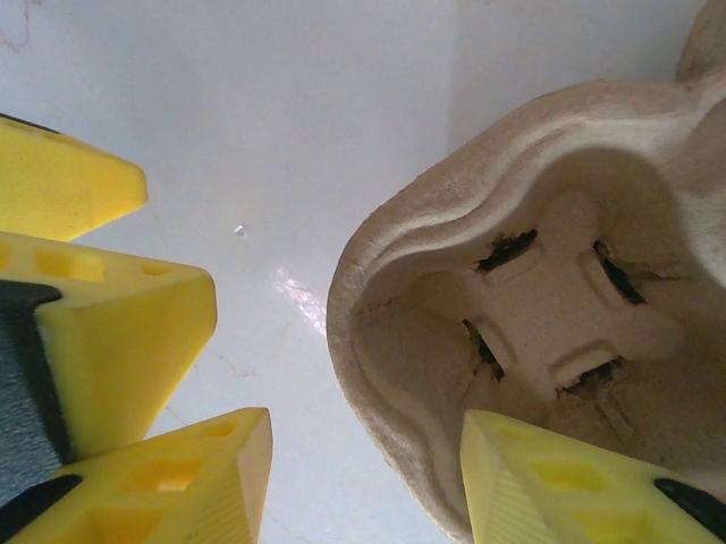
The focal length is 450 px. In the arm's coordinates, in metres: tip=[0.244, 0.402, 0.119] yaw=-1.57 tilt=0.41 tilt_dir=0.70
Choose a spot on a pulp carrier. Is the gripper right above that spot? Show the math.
Pulp carrier: pixel (546, 260)
Where the gripper would land: (385, 397)
Gap right in the image ≈ 0.039 m
Gap up in the image ≈ 0.031 m
Image right, in the arm's axes = (cos(yaw), sin(yaw)) = (cos(-1.57), sin(-1.57)) = (0.001, -1.000)
Image up, in the arm's axes = (-sin(yaw), cos(yaw)) = (1.000, 0.001)
Move = gap right * image right + gap up * image up = 0.039 * (0.001, -1.000) + 0.031 * (1.000, 0.001) = (0.031, -0.039) m
Target = tip + move = (0.244, 0.402) + (0.031, -0.039) = (0.275, 0.363) m
Distance to move = sqrt(0.031^2 + (-0.039)^2) = 0.050 m
Lined up (within 0.02 m)? 0.050 >= 0.02, so no
